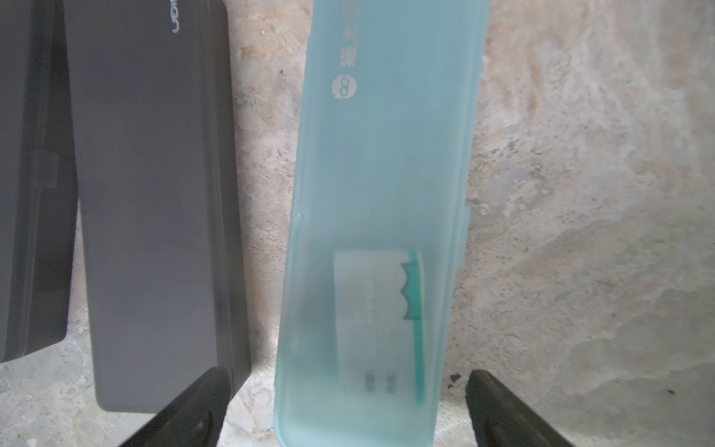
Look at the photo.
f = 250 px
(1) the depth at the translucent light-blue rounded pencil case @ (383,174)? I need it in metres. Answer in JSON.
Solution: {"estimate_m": 0.115}
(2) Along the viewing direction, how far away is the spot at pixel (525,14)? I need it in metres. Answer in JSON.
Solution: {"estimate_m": 0.116}
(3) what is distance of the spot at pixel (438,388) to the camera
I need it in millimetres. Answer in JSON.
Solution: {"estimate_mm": 123}
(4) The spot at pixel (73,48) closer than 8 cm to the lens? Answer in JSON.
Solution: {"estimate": false}
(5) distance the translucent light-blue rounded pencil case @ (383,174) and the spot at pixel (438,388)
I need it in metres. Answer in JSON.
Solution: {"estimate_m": 0.100}
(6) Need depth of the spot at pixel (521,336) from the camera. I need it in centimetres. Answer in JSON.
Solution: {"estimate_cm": 11.9}
